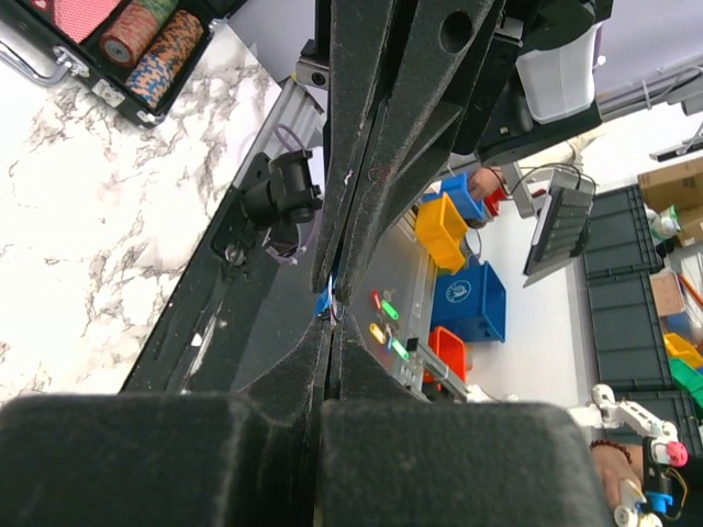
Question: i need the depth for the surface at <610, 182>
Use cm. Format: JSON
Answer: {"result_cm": 266}

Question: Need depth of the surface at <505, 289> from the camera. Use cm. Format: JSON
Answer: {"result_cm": 267}

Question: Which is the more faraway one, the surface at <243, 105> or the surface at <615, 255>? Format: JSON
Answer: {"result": "surface at <615, 255>"}

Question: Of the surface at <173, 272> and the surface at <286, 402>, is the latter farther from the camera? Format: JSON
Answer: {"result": false}

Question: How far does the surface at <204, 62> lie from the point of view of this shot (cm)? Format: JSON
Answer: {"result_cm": 64}

